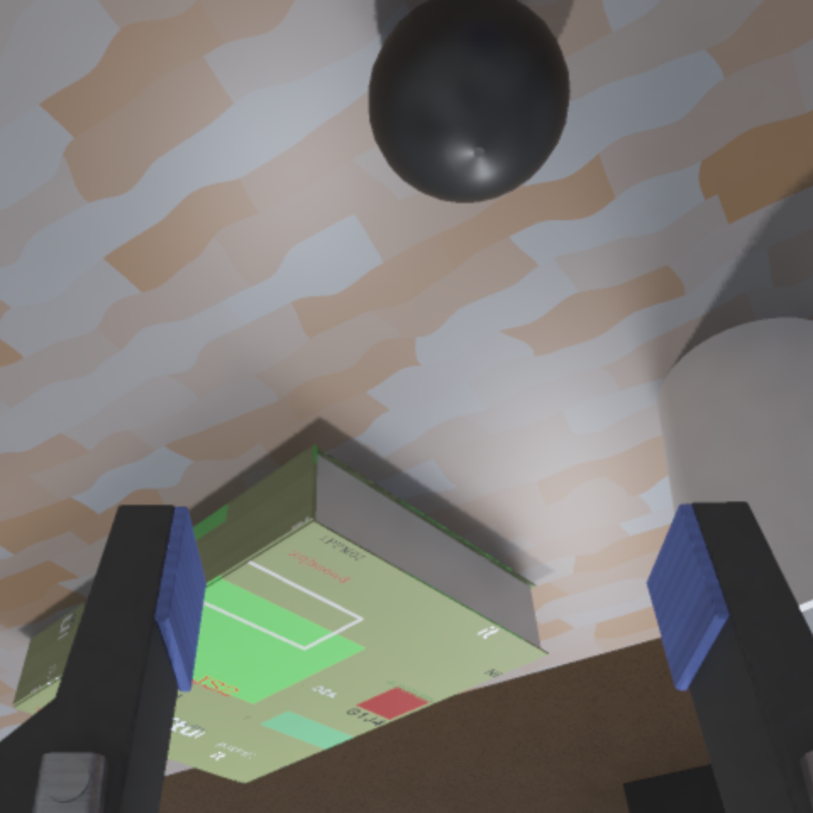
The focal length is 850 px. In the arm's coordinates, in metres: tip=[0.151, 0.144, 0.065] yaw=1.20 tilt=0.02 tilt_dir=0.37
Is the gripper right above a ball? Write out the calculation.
Ball: at (468, 97)
Spot straight below the gripper: (394, 137)
Error right in the picture ≈ 0.012 m
Error up in the picture ≈ 0.030 m
Picture right, in the arm's axes = (cos(yaw), sin(yaw)) = (cos(1.20), sin(1.20)) = (0.362, 0.932)
Picture up, in the arm's axes = (-sin(yaw), cos(yaw)) = (-0.932, 0.362)
Move = error right × picture right + error up × picture up = 0.012 × (0.362, 0.932) + 0.030 × (-0.932, 0.362) = (-0.024, 0.022) m
Target = tip + move = (0.151, 0.144) + (-0.024, 0.022) = (0.127, 0.166) m
Length of the move = √((-0.024)² + 0.022²) = 0.033 m
Lined up (within 0.02 m)? 0.033 ≥ 0.02, so no
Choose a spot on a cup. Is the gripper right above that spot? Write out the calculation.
Cup: at (803, 481)
Spot straight below the gripper: (394, 137)
Error right in the picture ≈ 0.099 m
Error up in the picture ≈ -0.058 m
Picture right, in the arm's axes = (cos(yaw), sin(yaw)) = (cos(1.20), sin(1.20)) = (0.362, 0.932)
Picture up, in the arm's axes = (-sin(yaw), cos(yaw)) = (-0.932, 0.362)
Move = error right × picture right + error up × picture up = 0.099 × (0.362, 0.932) + (-0.058) × (-0.932, 0.362) = (0.090, 0.071) m
Target = tip + move = (0.151, 0.144) + (0.090, 0.071) = (0.241, 0.215) m
Length of the move = √(0.090² + 0.071²) = 0.115 m
Lined up (within 0.02 m)? 0.115 ≥ 0.02, so no
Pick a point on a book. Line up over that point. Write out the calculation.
Book: at (322, 622)
Spot straight below the gripper: (394, 137)
Error right in the picture ≈ -0.024 m
Error up in the picture ≈ -0.180 m
Picture right, in the arm's axes = (cos(yaw), sin(yaw)) = (cos(1.20), sin(1.20)) = (0.362, 0.932)
Picture up, in the arm's axes = (-sin(yaw), cos(yaw)) = (-0.932, 0.362)
Move = error right × picture right + error up × picture up = -0.024 × (0.362, 0.932) + (-0.180) × (-0.932, 0.362) = (0.159, -0.088) m
Target = tip + move = (0.151, 0.144) + (0.159, -0.088) = (0.310, 0.056) m
Length of the move = √(0.159² + (-0.088)²) = 0.182 m
Lined up before the move (within 0.02 m)? 0.182 ≥ 0.02, so no
